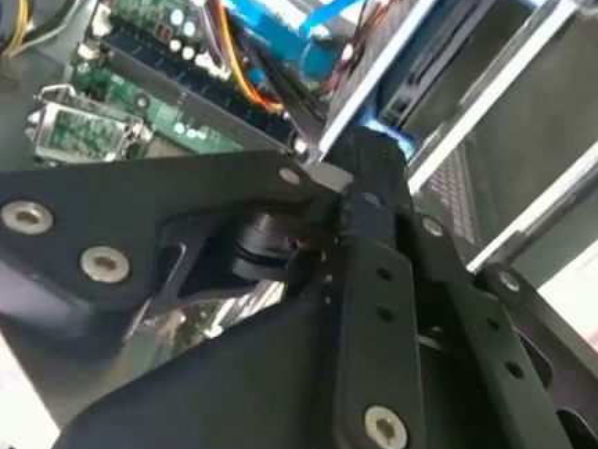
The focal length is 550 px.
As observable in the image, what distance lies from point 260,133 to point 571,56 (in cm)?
19.4

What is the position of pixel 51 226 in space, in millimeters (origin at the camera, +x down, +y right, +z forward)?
(0, -34, 78)

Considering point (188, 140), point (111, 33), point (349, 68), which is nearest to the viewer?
point (349, 68)

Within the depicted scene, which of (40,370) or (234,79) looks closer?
(40,370)

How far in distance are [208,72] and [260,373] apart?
0.294m

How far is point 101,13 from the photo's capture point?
33.9 centimetres

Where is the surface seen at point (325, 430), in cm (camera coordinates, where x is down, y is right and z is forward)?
(2.4, 0.3, 6.6)

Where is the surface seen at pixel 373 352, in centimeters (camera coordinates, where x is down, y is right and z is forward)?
(1.8, 1.0, 7.7)

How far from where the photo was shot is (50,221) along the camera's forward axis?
0.078 m

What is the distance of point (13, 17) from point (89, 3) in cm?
5.9

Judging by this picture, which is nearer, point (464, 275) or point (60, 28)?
point (464, 275)

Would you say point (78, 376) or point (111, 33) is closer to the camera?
point (78, 376)

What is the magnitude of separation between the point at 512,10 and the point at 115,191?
15.0 centimetres

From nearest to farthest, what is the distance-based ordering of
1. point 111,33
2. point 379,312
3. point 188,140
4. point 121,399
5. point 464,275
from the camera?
point 121,399, point 379,312, point 464,275, point 111,33, point 188,140

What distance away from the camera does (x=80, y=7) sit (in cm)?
35.0

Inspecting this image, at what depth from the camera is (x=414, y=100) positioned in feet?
0.665

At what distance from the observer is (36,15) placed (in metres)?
0.357

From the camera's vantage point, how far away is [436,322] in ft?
0.347

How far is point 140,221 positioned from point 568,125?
0.226m

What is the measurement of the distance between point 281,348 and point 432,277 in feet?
0.139

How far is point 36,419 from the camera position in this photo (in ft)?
0.226

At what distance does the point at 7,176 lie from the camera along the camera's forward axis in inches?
3.22

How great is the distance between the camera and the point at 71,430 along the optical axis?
0.061m
